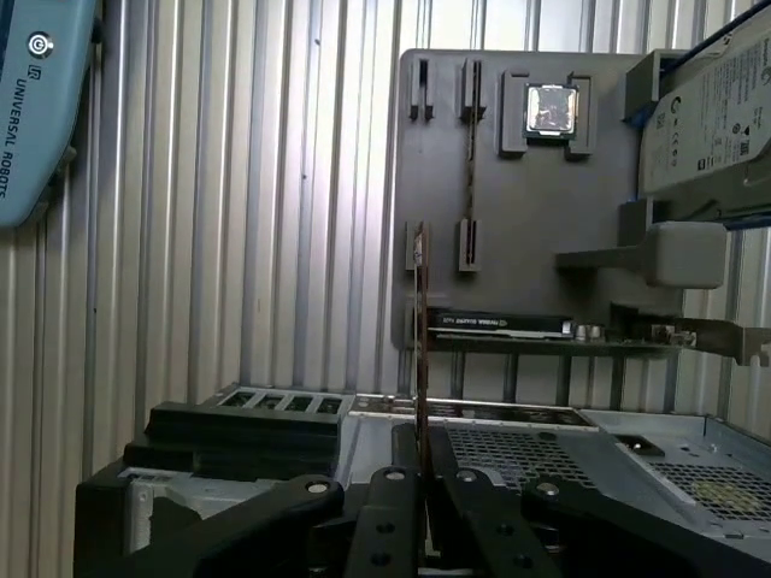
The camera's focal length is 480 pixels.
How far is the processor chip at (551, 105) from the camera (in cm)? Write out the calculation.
Physical span: about 3.6 cm
Endpoints: (550, 138), (552, 84)
Span in the image = sqrt((552 - 550)^2 + (138 - 84)^2) = 54 px
Depth = focal length * physical span / span in the image = 480 * 3.6 / 54 = 32.0 cm
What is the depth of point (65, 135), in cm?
31.5
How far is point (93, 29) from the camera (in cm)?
32.1
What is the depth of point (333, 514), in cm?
10.7
